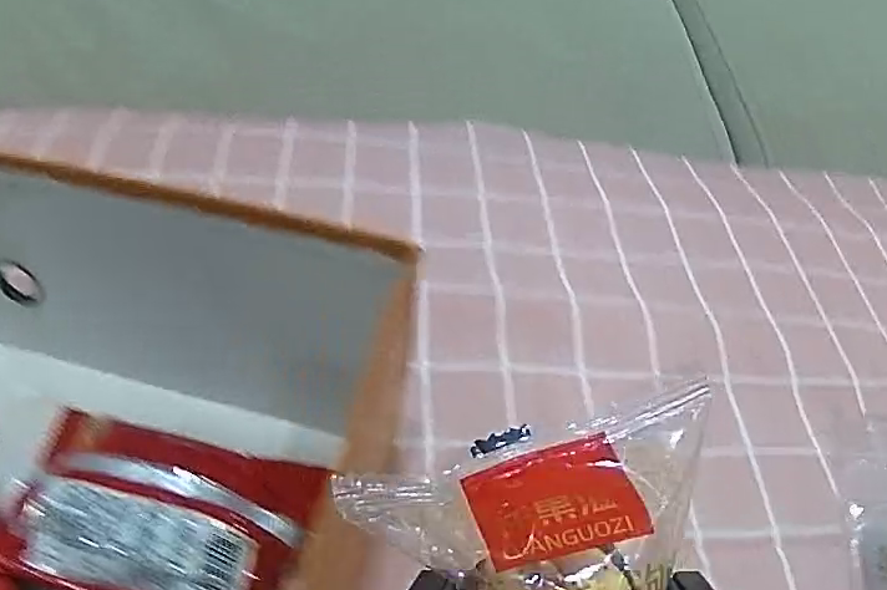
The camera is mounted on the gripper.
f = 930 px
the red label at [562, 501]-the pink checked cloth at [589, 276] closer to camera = the red label
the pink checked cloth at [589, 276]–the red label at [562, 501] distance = 37 centimeters
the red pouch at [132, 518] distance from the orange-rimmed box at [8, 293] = 14 centimeters
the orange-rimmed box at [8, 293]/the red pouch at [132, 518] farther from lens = the orange-rimmed box
